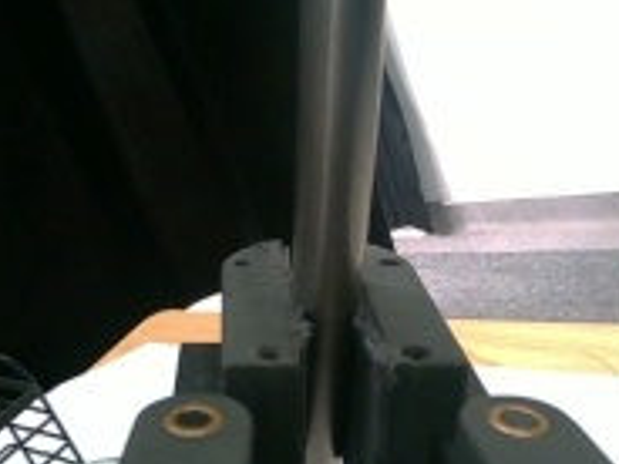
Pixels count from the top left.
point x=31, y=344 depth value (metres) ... 1.3
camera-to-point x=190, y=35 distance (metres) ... 1.5
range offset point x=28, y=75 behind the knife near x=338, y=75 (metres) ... 1.3
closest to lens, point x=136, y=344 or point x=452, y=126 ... point x=136, y=344
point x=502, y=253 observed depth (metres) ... 1.8
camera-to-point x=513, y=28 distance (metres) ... 1.7
